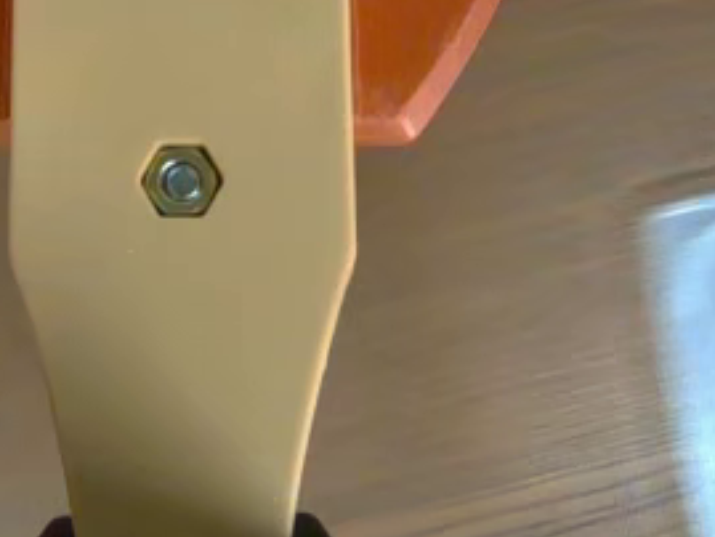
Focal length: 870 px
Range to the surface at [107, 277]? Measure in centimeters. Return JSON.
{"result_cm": 7.8}
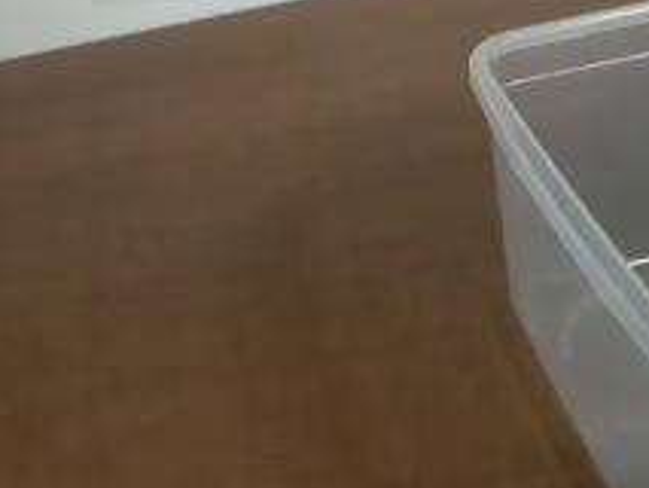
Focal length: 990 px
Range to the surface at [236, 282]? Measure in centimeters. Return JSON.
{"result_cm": 39.3}
